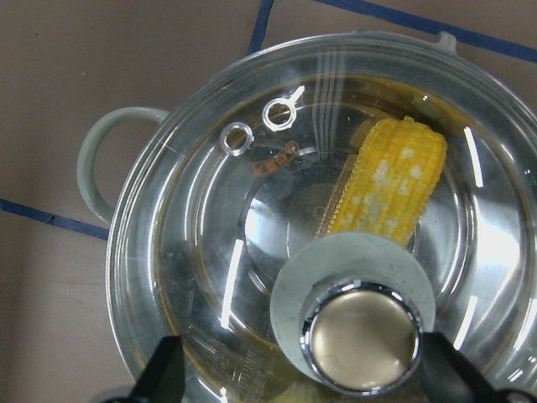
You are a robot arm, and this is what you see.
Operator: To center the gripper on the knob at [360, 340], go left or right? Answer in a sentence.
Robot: To reach the knob at [360, 340], the hand has to go right.
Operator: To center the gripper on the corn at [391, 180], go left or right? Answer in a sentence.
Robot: To reach the corn at [391, 180], the hand has to go right.
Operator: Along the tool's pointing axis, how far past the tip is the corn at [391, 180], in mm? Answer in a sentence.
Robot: Looking down the gripper's axis, the fingertips are behind the corn at [391, 180] by 75 millimetres.
